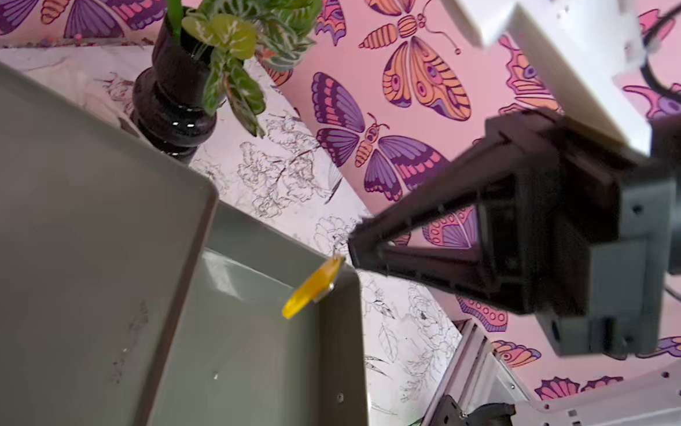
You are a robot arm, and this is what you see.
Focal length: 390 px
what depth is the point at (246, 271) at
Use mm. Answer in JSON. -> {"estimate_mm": 327}
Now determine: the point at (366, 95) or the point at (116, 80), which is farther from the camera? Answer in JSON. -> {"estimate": "point at (366, 95)"}
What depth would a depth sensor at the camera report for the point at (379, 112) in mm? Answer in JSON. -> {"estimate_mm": 789}
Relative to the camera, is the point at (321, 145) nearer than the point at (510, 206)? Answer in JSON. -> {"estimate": false}
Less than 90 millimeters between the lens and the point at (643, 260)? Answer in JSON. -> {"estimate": false}
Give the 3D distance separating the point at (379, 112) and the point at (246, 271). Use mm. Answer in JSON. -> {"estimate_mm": 536}
